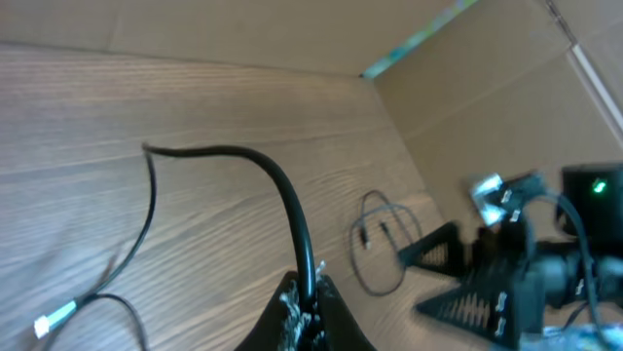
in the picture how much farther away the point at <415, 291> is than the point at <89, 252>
Around 35.6cm.
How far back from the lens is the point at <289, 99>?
Around 67.4cm.
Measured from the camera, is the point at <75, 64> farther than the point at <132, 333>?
Yes.
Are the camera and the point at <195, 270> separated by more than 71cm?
No.
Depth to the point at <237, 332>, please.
Around 40.3cm.
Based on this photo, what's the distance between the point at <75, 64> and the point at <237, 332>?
Around 40.4cm.
